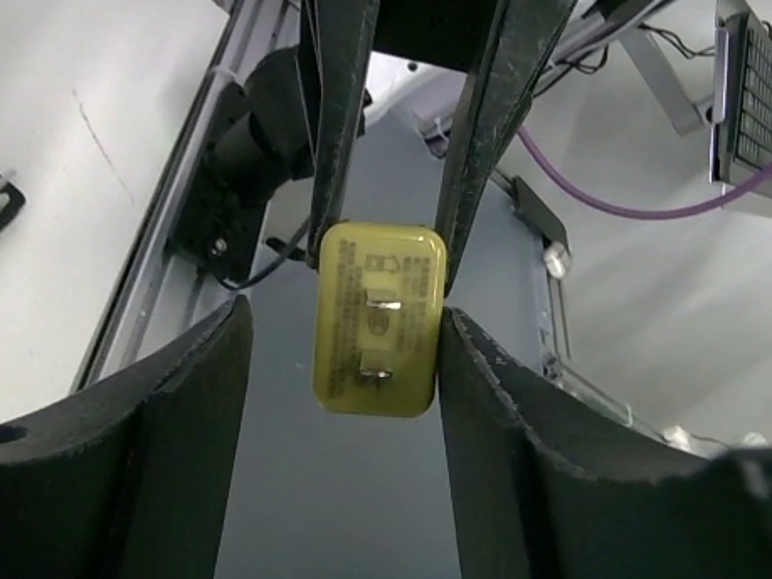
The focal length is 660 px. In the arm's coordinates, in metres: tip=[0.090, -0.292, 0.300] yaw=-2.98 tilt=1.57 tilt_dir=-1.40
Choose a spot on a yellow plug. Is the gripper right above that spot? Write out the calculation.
Yellow plug: pixel (380, 270)
Where the gripper would land: (343, 318)
Error right in the picture ≈ -0.005 m (as if seen from straight overhead; perspective puts the point's pixel right of the landing spot)
Error up in the picture ≈ 0.002 m
Picture right, in the arm's axes = (cos(yaw), sin(yaw)) = (cos(-2.98), sin(-2.98)) = (-0.987, -0.161)
Picture up, in the arm's axes = (-sin(yaw), cos(yaw)) = (0.161, -0.987)
Move = error right · picture right + error up · picture up = -0.005 · (-0.987, -0.161) + 0.002 · (0.161, -0.987) = (0.005, -0.001) m
Goal = tip + move = (0.090, -0.292) + (0.005, -0.001) = (0.095, -0.293) m
Distance to move = √(0.005² + (-0.001)²) = 0.005 m
Lined up (within 0.02 m)? 0.005 < 0.02, so yes
